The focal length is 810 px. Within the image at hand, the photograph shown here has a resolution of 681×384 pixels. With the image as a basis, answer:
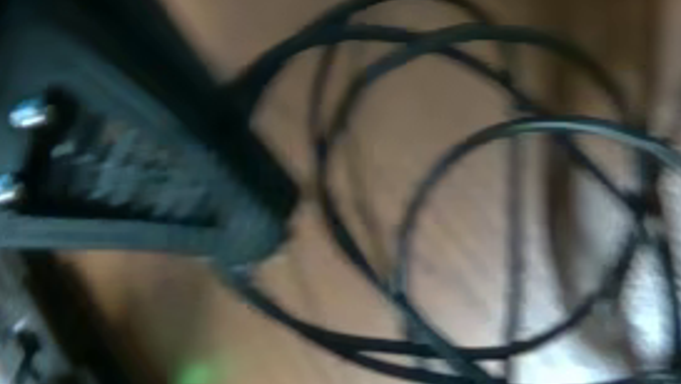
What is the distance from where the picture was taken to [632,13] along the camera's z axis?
253mm

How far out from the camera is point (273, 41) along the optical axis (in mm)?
381

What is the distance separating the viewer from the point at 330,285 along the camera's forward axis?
360 mm

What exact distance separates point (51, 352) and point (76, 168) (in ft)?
1.037

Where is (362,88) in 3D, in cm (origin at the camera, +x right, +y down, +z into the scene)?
(1.1, -4.2, 34.1)

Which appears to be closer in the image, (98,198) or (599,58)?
(98,198)

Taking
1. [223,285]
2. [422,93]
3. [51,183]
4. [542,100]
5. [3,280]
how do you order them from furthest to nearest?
[3,280], [223,285], [422,93], [542,100], [51,183]

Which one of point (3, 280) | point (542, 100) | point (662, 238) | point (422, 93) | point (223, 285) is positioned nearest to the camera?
point (662, 238)

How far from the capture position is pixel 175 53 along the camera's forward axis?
0.713 ft

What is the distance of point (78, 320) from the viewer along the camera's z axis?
0.506 metres

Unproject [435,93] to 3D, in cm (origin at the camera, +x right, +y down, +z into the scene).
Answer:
(3.7, -3.7, 31.4)

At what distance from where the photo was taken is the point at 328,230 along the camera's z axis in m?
0.359

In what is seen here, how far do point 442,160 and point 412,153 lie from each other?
0.015 meters

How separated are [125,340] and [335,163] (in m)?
0.203

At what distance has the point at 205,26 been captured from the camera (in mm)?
415

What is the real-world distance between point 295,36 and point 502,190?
0.415 feet

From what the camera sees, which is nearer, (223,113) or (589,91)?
(223,113)

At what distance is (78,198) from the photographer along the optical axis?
0.680 feet

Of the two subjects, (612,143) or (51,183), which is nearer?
(51,183)

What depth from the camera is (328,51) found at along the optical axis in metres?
0.355

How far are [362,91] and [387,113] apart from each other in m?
0.017

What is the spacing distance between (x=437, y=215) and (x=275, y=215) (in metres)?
0.116

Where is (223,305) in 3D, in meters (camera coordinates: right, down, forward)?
(-0.057, 0.057, 0.417)
